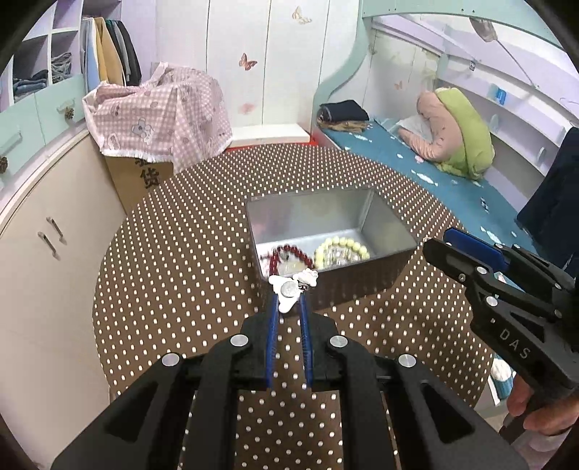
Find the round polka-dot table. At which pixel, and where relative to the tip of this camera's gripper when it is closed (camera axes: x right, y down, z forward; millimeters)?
(180, 253), offset (-131, -22, 115)

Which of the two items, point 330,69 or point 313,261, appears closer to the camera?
point 313,261

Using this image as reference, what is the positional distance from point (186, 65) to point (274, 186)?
1.437m

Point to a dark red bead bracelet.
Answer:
(289, 249)

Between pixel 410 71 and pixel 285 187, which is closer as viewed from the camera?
pixel 285 187

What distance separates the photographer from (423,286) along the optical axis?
0.759 feet

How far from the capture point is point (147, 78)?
92.3cm

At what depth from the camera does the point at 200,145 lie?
898mm

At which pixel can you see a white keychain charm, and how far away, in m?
(289, 293), 0.128 m

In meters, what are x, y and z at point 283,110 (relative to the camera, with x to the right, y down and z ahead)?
(-0.052, -0.980, 1.461)

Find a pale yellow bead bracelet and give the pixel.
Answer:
(344,248)

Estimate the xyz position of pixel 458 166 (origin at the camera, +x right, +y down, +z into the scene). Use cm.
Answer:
(109.3, -49.7, 108.9)

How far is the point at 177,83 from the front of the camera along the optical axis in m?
0.649

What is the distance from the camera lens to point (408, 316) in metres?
0.204

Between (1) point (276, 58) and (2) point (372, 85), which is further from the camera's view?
(2) point (372, 85)

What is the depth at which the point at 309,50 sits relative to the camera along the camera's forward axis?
1.129 metres

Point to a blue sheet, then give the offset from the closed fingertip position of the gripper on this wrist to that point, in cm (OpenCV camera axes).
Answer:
[452,180], offset (99.4, -41.6, 94.5)

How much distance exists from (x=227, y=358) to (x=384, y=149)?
1.450 metres

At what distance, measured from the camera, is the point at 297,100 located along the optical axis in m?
1.419

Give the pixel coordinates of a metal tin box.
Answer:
(391,231)

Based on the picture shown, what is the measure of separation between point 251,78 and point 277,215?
1.504 m

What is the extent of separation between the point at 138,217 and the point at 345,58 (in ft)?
5.650

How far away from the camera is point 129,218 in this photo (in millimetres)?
284
